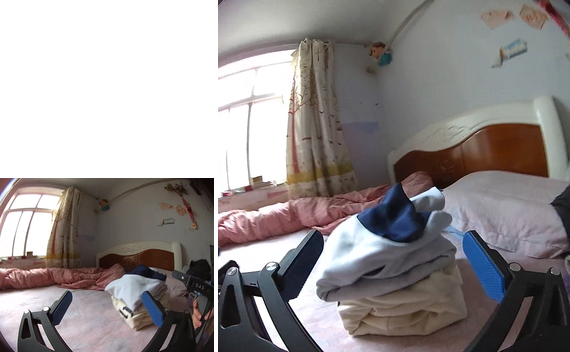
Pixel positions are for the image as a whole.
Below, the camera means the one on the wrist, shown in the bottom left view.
How far away from the viewer does the pink bed at pixel (83, 312) sit (centimeters)? Answer: Looking through the camera, the pink bed at pixel (83, 312) is about 36.9 cm away.
How far away from the viewer does the spot at pixel (94, 246) sit (centimeters)? Answer: Looking through the camera, the spot at pixel (94, 246) is about 165.6 cm away.
How far away from the viewer does the spot at pixel (66, 244) sit (centimeters)? Answer: Looking through the camera, the spot at pixel (66, 244) is about 109.9 cm away.
How far away from the viewer does the spot at pixel (46, 255) sit (centimeters)? Answer: Looking through the camera, the spot at pixel (46, 255) is about 96.4 cm away.
How far away from the viewer does the spot at pixel (90, 302) sit (centimeters)? Answer: Looking through the camera, the spot at pixel (90, 302) is about 48.8 cm away.
